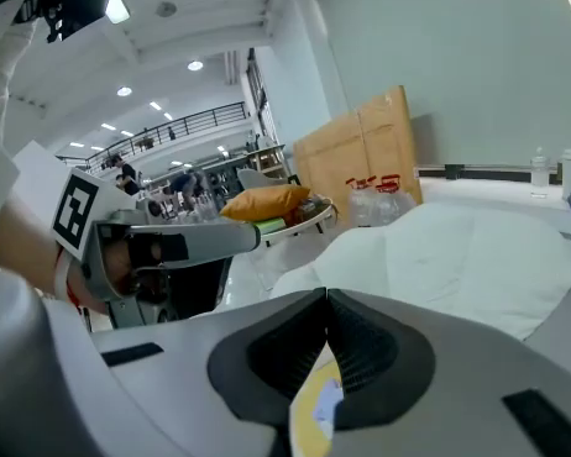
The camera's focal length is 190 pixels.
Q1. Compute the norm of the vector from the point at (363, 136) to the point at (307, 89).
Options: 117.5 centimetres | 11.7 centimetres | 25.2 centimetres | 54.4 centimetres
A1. 117.5 centimetres

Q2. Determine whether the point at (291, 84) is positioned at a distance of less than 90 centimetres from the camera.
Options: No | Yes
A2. No

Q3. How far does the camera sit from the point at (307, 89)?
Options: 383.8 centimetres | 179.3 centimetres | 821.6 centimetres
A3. 179.3 centimetres

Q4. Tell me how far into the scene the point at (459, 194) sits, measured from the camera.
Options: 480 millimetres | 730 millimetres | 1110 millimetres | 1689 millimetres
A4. 730 millimetres

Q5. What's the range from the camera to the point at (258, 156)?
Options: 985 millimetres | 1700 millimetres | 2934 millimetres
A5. 2934 millimetres

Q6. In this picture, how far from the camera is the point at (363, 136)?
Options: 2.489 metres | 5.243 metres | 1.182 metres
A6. 1.182 metres

